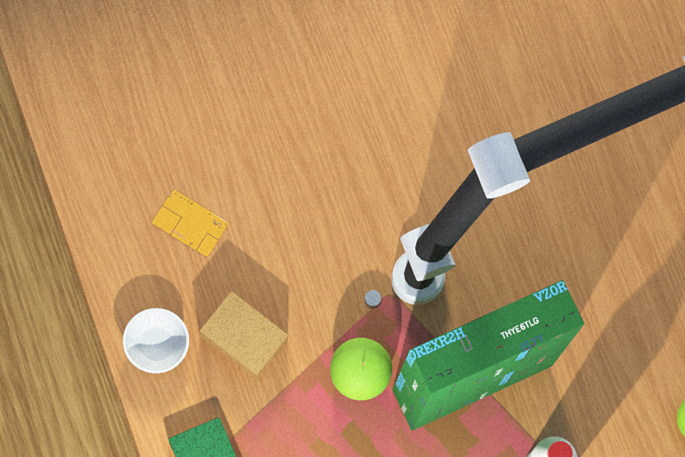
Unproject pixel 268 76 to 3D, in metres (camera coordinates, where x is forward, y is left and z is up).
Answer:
(3.400, 0.098, 0.202)

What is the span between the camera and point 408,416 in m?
3.274

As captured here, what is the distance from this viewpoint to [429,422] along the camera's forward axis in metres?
3.299

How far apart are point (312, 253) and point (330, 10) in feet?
1.090

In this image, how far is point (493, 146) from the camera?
110.28 inches

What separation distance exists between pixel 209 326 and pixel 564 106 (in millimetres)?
561

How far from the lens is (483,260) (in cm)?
335.9

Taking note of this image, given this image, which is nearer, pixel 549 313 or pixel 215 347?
pixel 549 313

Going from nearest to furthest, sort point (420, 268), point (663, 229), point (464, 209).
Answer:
point (464, 209)
point (420, 268)
point (663, 229)

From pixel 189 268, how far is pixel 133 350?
13.3cm

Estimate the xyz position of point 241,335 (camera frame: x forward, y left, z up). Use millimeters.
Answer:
(3277, 129, -136)

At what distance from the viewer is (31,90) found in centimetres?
338.0

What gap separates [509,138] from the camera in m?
2.813

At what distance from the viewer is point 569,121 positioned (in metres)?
2.867

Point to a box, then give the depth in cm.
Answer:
(486, 355), 301.7 cm

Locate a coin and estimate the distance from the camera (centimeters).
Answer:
[372, 298], 333.8 centimeters

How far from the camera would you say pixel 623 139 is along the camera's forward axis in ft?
11.168

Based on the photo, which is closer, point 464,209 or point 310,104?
point 464,209

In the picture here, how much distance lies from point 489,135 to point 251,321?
1.345 feet
